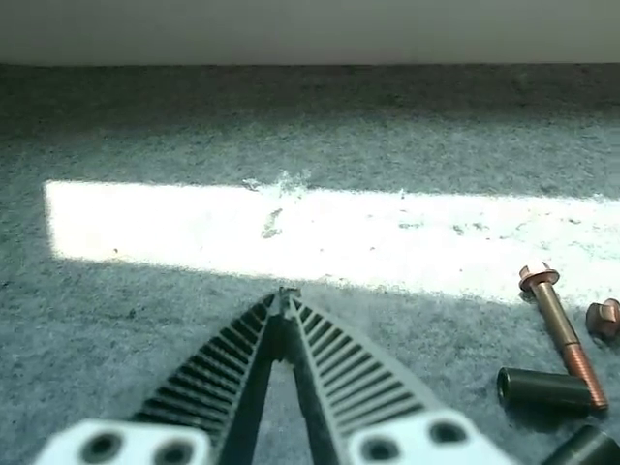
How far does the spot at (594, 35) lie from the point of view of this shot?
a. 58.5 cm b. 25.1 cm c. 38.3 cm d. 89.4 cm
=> c. 38.3 cm
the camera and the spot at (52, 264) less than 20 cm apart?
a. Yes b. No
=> b. No
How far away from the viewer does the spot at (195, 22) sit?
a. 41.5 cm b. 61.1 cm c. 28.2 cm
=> a. 41.5 cm
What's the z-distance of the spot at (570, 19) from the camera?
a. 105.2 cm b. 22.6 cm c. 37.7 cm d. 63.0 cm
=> c. 37.7 cm
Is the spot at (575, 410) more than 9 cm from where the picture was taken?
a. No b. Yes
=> b. Yes
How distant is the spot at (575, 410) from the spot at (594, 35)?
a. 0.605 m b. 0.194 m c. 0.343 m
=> c. 0.343 m
